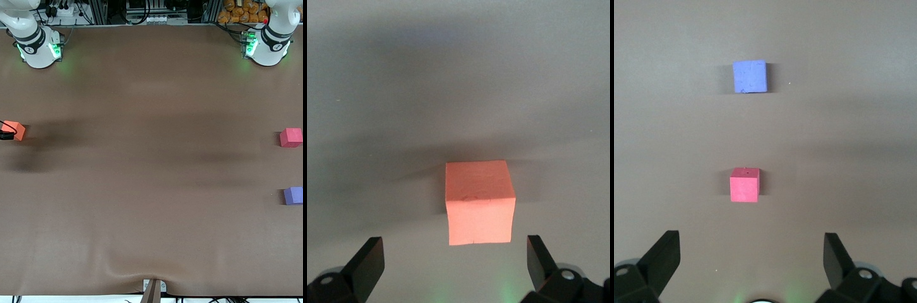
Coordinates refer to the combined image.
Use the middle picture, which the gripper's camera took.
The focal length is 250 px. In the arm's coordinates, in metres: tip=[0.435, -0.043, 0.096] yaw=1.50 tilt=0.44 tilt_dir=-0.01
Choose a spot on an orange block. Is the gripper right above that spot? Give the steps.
Orange block: at (479, 200)
Where the gripper would land: (457, 155)
Error right in the image ≈ 0.020 m
Error up in the image ≈ -0.011 m
Image right, in the arm's axes = (cos(yaw), sin(yaw)) = (cos(1.50), sin(1.50)) = (0.071, 0.997)
Image up, in the arm's axes = (-sin(yaw), cos(yaw)) = (-0.997, 0.071)
Move = error right × image right + error up × image up = 0.020 × (0.071, 0.997) + (-0.011) × (-0.997, 0.071) = (0.012, 0.019) m
Target = tip + move = (0.435, -0.043) + (0.012, 0.019) = (0.447, -0.024) m
Distance to move = √(0.012² + 0.019²) = 0.022 m
Lined up (within 0.02 m)? 0.022 ≥ 0.02, so no
